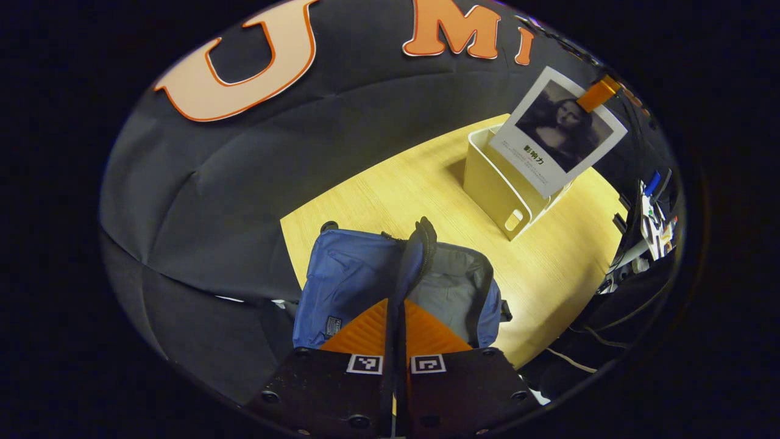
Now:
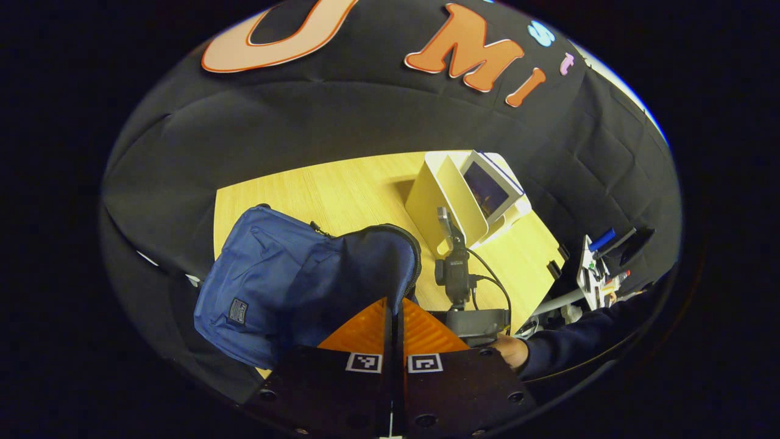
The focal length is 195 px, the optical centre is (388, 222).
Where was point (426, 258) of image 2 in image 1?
[496, 237]
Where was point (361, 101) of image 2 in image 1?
[383, 101]
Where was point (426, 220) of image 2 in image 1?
[487, 198]
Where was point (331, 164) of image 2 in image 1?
[379, 165]
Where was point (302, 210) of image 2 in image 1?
[367, 217]
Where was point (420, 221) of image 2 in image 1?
[482, 200]
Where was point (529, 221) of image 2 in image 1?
[587, 175]
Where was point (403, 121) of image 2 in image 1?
[432, 107]
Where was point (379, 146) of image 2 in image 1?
[418, 136]
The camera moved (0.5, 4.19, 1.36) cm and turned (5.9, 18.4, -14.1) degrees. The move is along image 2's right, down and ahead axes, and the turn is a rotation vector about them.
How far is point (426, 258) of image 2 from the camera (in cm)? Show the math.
In image 1: (496, 237)
Lens distortion: too large to triangulate
Depth ≈ 49.0 cm
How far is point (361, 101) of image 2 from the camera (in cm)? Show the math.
In image 1: (383, 101)
Lens distortion: too large to triangulate
Depth ≈ 39.8 cm
